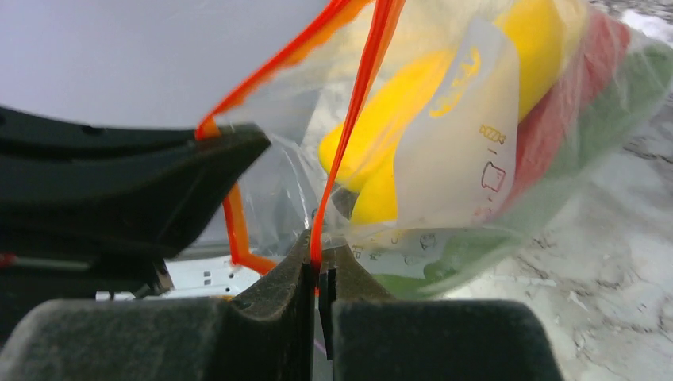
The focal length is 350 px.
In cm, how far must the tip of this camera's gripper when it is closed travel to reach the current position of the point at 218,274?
33.7

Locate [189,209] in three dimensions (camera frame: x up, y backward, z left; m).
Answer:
(-0.009, -0.182, 0.079)

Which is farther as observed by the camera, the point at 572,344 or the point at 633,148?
the point at 572,344

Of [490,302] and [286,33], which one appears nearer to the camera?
[490,302]

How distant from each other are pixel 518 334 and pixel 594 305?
0.320 metres

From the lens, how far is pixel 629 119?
10.07 inches

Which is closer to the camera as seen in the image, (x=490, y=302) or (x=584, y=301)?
(x=490, y=302)

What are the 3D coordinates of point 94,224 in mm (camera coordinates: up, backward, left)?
(-13, -145, 104)

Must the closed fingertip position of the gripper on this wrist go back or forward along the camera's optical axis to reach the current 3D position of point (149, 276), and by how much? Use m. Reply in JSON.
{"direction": "forward", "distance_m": 0.024}

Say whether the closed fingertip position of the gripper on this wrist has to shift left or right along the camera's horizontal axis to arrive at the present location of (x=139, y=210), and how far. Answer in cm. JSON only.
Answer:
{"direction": "left", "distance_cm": 8.7}

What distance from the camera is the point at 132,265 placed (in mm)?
168

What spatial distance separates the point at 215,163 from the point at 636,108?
29.8 centimetres

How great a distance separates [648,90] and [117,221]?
34.9 cm

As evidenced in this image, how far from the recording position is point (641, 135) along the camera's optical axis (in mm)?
252

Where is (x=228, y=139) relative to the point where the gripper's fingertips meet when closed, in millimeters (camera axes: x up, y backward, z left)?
(46, -26, 49)

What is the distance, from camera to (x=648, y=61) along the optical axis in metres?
0.246

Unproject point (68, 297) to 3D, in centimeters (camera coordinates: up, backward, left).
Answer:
(-4.4, -14.4, 11.5)

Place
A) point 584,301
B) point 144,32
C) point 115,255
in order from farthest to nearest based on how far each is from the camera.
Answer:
1. point 144,32
2. point 584,301
3. point 115,255

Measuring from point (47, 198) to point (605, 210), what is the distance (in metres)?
0.350

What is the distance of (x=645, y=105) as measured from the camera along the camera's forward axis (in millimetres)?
250

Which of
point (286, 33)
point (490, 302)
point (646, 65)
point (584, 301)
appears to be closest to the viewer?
point (490, 302)

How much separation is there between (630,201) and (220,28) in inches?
21.30

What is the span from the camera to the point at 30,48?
44.0cm

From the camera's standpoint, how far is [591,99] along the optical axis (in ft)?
0.834

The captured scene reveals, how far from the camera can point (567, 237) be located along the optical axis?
0.959 feet

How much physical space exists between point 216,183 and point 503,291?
0.967 feet

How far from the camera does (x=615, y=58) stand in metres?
0.249
